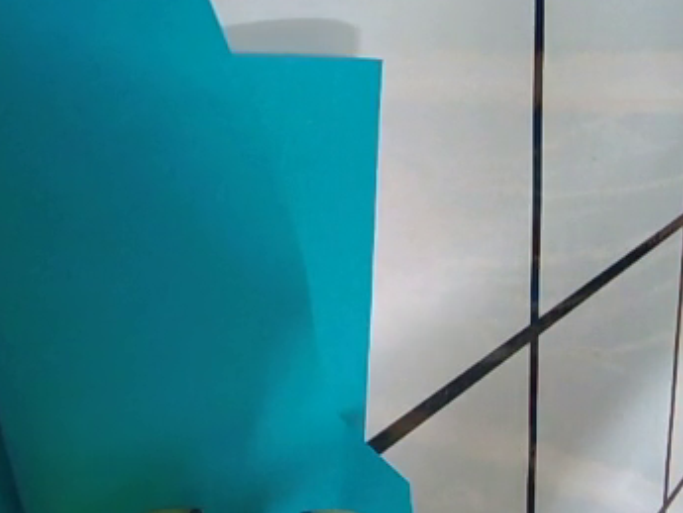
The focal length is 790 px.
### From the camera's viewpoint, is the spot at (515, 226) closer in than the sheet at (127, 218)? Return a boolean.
False

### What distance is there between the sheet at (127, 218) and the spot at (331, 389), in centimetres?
Looks like 4.7 centimetres.

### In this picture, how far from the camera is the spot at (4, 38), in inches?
It's 2.5 inches away.

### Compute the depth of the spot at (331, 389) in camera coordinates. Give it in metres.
It's 0.112 metres away.

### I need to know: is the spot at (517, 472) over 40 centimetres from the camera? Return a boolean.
False

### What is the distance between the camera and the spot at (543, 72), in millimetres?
Its depth is about 158 millimetres.

